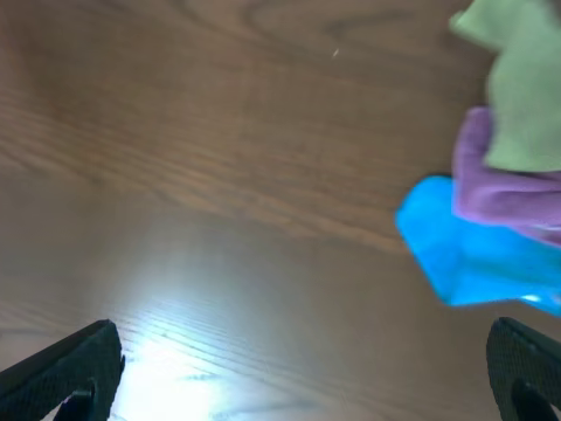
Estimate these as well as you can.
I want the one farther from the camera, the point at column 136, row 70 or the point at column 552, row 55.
the point at column 136, row 70
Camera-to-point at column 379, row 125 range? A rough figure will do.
~43cm
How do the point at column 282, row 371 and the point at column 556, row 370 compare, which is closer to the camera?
the point at column 556, row 370
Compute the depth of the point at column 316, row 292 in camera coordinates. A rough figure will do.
~43cm
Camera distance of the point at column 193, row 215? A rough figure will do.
~45cm
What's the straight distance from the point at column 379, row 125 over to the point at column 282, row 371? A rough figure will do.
~30cm
